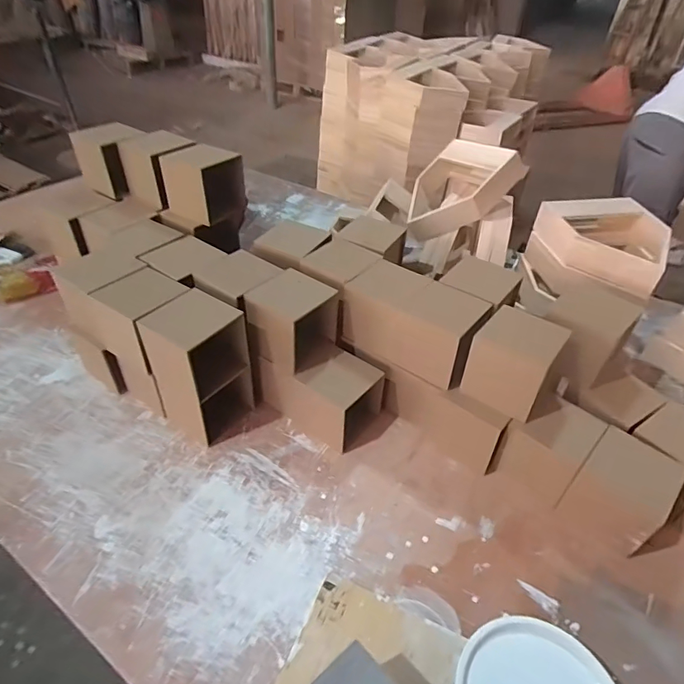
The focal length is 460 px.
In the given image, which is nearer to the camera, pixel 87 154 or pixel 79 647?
pixel 87 154

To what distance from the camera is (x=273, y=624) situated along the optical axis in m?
0.573

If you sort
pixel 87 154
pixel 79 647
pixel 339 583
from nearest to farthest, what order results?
pixel 339 583 → pixel 87 154 → pixel 79 647

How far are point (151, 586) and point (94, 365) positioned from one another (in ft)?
1.469

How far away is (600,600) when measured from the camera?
60.1 centimetres

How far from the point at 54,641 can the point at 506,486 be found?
1269 millimetres

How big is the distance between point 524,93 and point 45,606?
2.506 m

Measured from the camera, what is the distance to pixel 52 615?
1238 mm

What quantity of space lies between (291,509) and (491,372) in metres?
0.370

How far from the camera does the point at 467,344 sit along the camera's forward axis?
2.197 feet

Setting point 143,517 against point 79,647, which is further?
point 79,647

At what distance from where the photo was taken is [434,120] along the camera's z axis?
1512 mm

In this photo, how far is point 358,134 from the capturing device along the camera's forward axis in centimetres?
179.7

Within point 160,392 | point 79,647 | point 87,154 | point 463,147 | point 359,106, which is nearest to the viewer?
point 160,392

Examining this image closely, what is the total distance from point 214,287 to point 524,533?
633mm

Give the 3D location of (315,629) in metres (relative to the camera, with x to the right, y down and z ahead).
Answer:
(-0.032, 0.356, 0.566)

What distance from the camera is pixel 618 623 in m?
0.583

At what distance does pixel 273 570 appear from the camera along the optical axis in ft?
2.046

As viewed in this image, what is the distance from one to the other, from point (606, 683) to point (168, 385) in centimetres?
70.0

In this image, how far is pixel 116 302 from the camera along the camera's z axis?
2.562 feet

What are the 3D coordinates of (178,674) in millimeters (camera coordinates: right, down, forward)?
(-189, 386, 532)

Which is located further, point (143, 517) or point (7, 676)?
point (7, 676)

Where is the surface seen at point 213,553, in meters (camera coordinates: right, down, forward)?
(-0.179, 0.295, 0.639)
